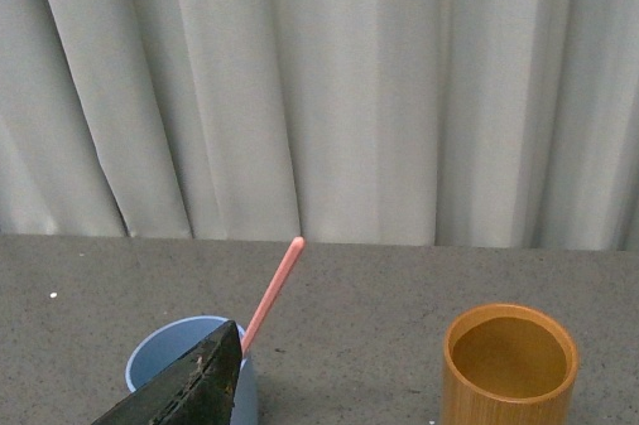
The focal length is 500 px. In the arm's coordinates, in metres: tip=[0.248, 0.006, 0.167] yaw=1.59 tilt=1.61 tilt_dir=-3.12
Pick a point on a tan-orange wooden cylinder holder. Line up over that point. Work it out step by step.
Tan-orange wooden cylinder holder: at (507, 410)
Spot straight below the gripper: below the image
Offset right in the image ≈ 0.049 m
Offset up in the image ≈ 0.122 m
Image right, in the arm's axes = (cos(yaw), sin(yaw)) = (cos(1.59), sin(1.59)) = (-0.019, 1.000)
Image up, in the arm's axes = (-sin(yaw), cos(yaw)) = (-1.000, -0.019)
Move = offset right × image right + offset up × image up = 0.049 × (-0.019, 1.000) + 0.122 × (-1.000, -0.019) = (-0.123, 0.047) m
Target = tip + move = (0.248, 0.006) + (-0.123, 0.047) = (0.125, 0.053) m
Distance to move = √((-0.123)² + 0.047²) = 0.132 m
Lined up already (within 0.02 m)? 0.132 ≥ 0.02, so no
